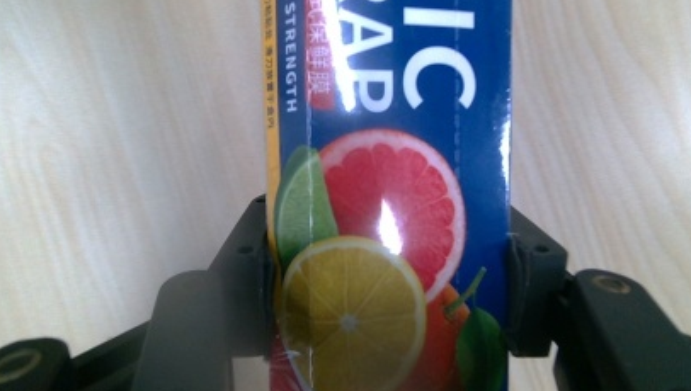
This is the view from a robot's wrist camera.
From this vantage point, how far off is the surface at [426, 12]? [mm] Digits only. 71
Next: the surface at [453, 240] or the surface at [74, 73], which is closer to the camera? surface at [453, 240]
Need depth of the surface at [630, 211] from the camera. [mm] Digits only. 189
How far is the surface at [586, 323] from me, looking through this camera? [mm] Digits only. 61
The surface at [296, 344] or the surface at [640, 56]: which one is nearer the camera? surface at [296, 344]
